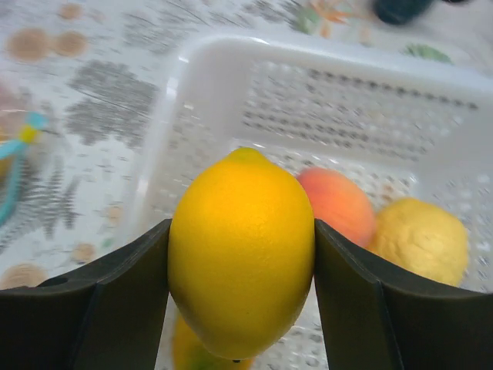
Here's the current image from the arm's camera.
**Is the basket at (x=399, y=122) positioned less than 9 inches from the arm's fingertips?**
Yes.

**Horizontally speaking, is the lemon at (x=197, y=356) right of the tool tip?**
No.

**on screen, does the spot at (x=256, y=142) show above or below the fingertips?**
Above.

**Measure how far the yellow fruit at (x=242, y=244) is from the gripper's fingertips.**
1.5 inches.

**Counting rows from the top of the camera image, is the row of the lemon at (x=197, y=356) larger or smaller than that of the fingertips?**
Larger.

